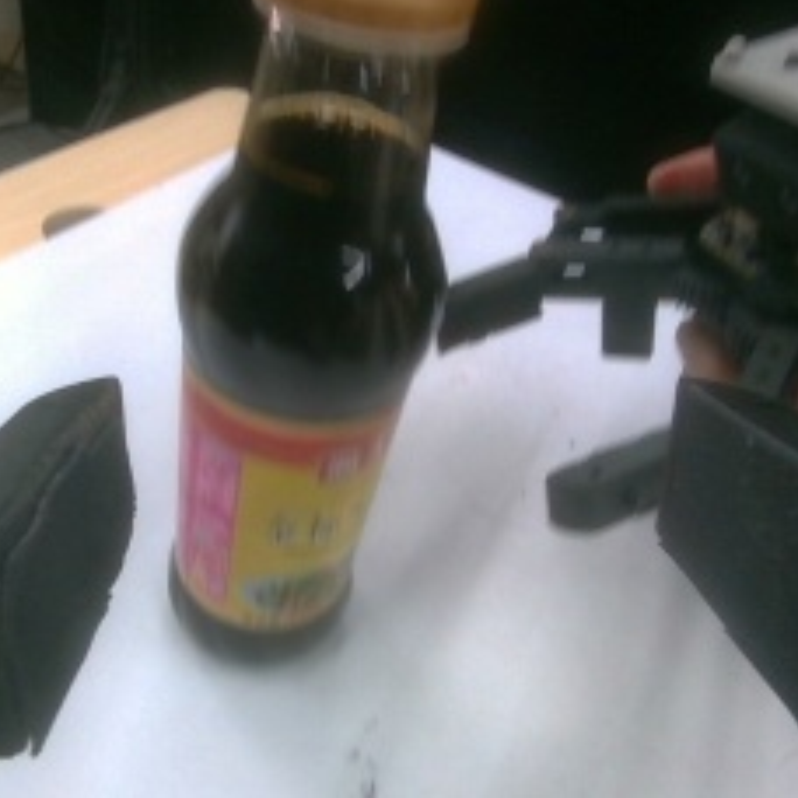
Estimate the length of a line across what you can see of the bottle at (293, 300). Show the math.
Actual size ~ 6.0 cm
Edges: (179, 287), (440, 317)
Apparent size = sqrt((440 - 179)**2 + (317 - 287)**2) = 263 px
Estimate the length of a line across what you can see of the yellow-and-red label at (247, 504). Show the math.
Actual size ~ 5.4 cm
Edges: (179, 491), (361, 528)
Apparent size = sqrt((361 - 179)**2 + (528 - 491)**2) = 186 px
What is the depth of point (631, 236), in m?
0.258
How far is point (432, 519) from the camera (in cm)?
33.2
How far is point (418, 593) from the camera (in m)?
0.303
